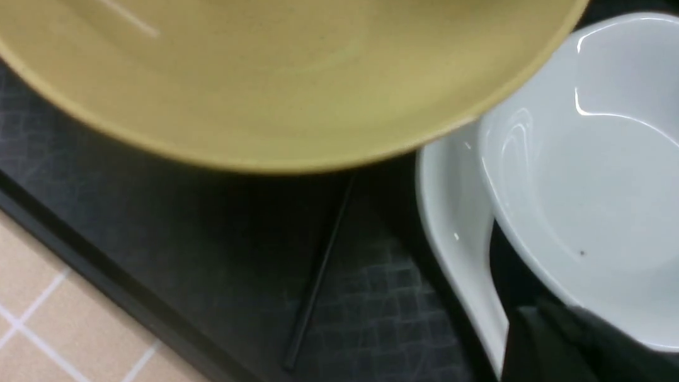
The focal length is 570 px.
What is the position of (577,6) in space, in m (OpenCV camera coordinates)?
(0.066, -0.051, 0.161)

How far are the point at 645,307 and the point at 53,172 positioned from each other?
245 millimetres

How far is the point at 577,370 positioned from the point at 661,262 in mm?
170

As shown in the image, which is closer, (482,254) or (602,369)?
(602,369)

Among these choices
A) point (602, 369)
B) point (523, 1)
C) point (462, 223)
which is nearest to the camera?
point (602, 369)

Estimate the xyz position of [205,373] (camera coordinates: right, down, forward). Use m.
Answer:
(-0.052, 0.071, 0.220)

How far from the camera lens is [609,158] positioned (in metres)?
0.25

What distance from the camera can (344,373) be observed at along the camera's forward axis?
22.0 cm

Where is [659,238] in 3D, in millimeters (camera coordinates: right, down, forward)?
(131, 19, 235)

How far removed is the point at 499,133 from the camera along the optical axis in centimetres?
22.6

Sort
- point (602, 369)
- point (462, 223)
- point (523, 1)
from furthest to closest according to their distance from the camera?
point (462, 223) > point (523, 1) > point (602, 369)

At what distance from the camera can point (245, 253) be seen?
0.775ft

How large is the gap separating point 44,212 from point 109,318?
0.05 meters

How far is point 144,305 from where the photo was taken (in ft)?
0.75

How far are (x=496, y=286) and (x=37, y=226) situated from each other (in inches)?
7.51

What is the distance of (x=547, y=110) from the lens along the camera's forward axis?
241 millimetres

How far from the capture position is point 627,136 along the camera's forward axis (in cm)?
25.0

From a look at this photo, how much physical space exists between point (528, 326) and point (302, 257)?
14.5 centimetres

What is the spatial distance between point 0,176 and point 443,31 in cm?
19.3

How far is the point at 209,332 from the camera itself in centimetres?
22.5

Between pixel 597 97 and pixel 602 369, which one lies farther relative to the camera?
pixel 597 97

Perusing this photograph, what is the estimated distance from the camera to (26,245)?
0.779 feet

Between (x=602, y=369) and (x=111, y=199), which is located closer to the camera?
(x=602, y=369)
